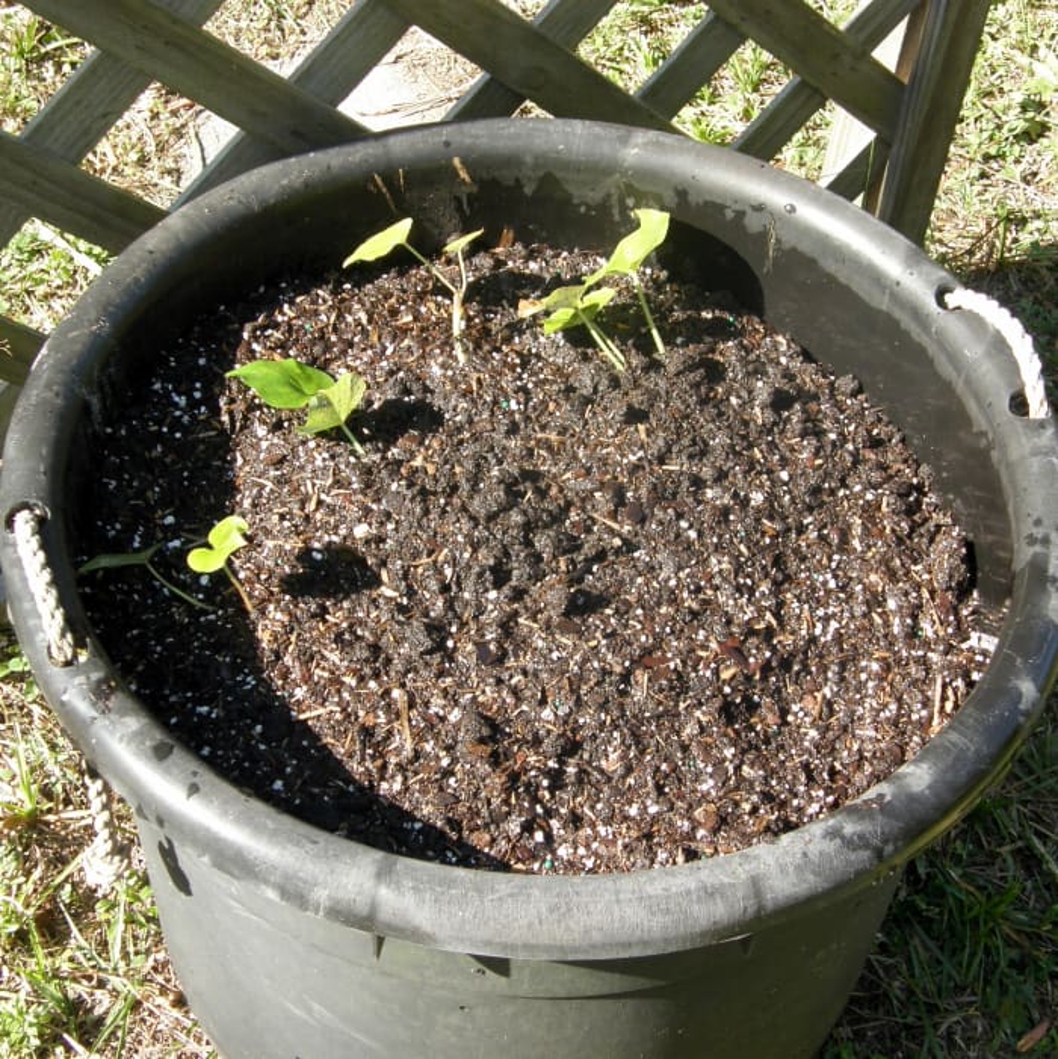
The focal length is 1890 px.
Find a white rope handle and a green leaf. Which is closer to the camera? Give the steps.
White rope handle: at (64, 653), depth ≈ 81.1 cm
Green leaf: at (283, 381), depth ≈ 94.2 cm
Comparison: 81.1 < 94.2
Closer: white rope handle
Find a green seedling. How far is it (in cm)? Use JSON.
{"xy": [600, 296], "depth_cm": 98.2}
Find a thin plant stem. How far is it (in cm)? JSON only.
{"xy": [649, 318], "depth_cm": 101.6}
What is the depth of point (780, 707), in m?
0.900
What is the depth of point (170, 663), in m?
0.905
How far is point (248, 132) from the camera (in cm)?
104.5
